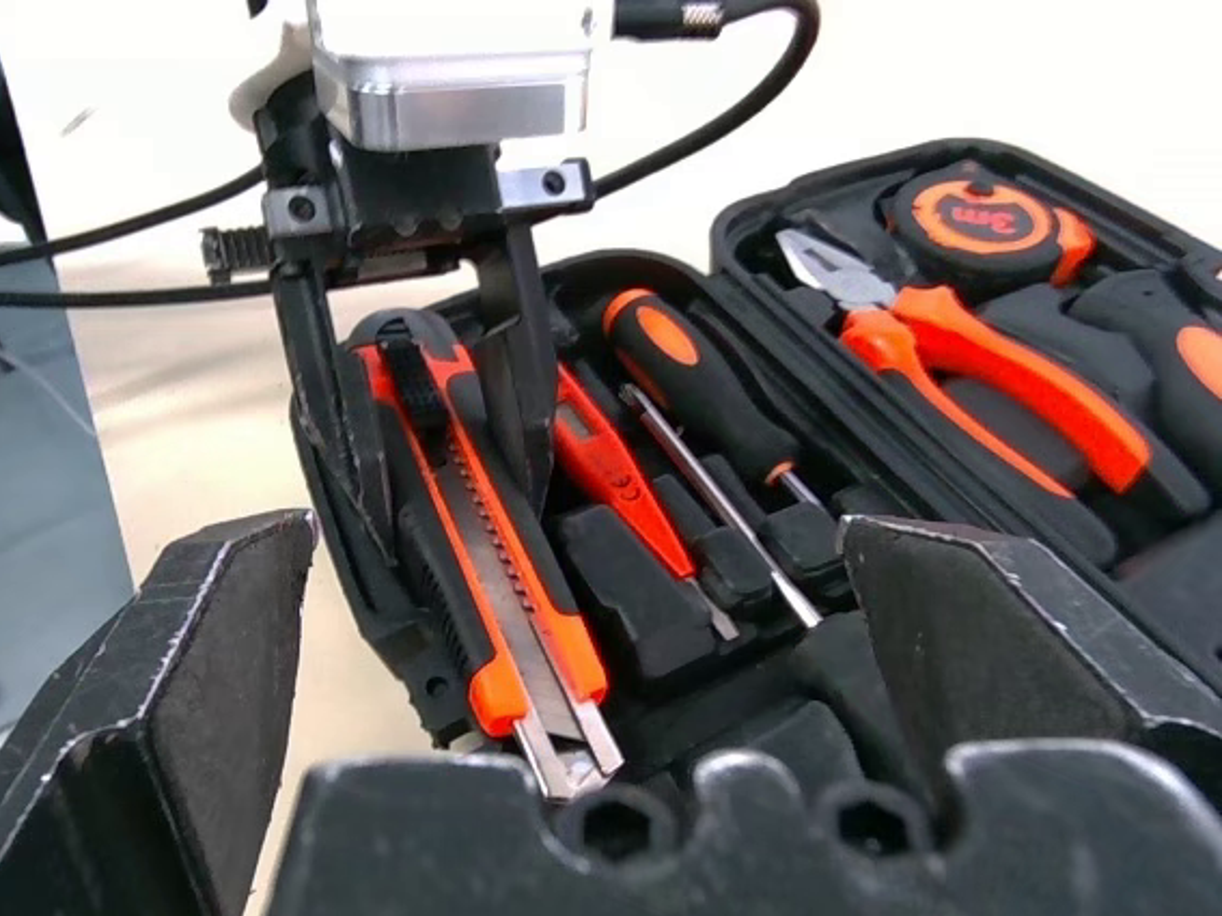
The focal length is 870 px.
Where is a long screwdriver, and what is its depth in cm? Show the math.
Pixel: (695, 389)
Edges: (687, 429), (738, 382)
Size in the image = √((738 − 687)² + (429 − 382)²) = 69 px
True size ≈ 2.1 cm
Distance from the camera = focal length × true size ÷ size in the image = 870 × 2.1 ÷ 69 = 26.5 cm
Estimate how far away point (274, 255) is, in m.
0.197
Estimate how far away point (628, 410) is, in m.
0.263
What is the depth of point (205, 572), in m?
0.074
